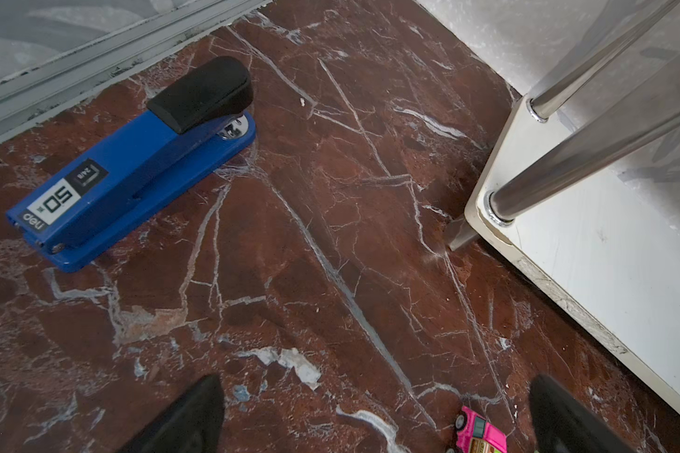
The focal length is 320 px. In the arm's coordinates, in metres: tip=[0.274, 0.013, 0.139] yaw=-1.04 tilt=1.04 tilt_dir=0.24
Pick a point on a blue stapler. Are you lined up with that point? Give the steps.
Blue stapler: pixel (127, 168)
Going straight down, the gripper lands at: (284, 400)
Gap right in the image ≈ -0.108 m
Gap up in the image ≈ 0.104 m
Image right, in the arm's axes = (cos(yaw), sin(yaw)) = (cos(-1.04), sin(-1.04)) = (0.506, -0.862)
Image up, in the arm's axes = (-sin(yaw), cos(yaw)) = (0.862, 0.506)
Move = gap right × image right + gap up × image up = -0.108 × (0.506, -0.862) + 0.104 × (0.862, 0.506) = (0.035, 0.146) m
Goal = tip + move = (0.274, 0.013) + (0.035, 0.146) = (0.309, 0.159) m
Distance to move = √(0.035² + 0.146²) = 0.150 m
Lined up (within 0.02 m)? 0.150 ≥ 0.02, so no
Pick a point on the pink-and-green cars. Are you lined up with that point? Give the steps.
Pink-and-green cars: pixel (481, 451)
Going straight down, the gripper lands at: (284, 400)
Gap right in the image ≈ 0.124 m
Gap up in the image ≈ -0.029 m
Image right, in the arm's axes = (cos(yaw), sin(yaw)) = (cos(-1.04), sin(-1.04)) = (0.506, -0.862)
Image up, in the arm's axes = (-sin(yaw), cos(yaw)) = (0.862, 0.506)
Move = gap right × image right + gap up × image up = 0.124 × (0.506, -0.862) + (-0.029) × (0.862, 0.506) = (0.038, -0.122) m
Goal = tip + move = (0.274, 0.013) + (0.038, -0.122) = (0.312, -0.109) m
Distance to move = √(0.038² + (-0.122)²) = 0.128 m
Lined up (within 0.02 m)? 0.128 ≥ 0.02, so no
